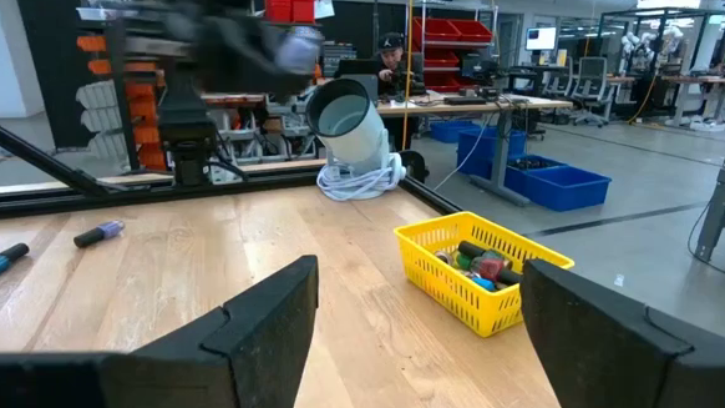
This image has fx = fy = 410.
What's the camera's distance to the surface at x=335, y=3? 4.46 meters
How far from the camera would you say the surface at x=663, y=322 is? 0.07 meters
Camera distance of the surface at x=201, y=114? 0.66 meters
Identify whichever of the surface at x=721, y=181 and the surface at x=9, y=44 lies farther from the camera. the surface at x=9, y=44
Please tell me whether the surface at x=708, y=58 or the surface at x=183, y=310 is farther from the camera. the surface at x=708, y=58
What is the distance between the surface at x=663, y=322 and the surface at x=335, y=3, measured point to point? 4.94 meters
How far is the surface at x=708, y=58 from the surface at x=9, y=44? 7.81 meters
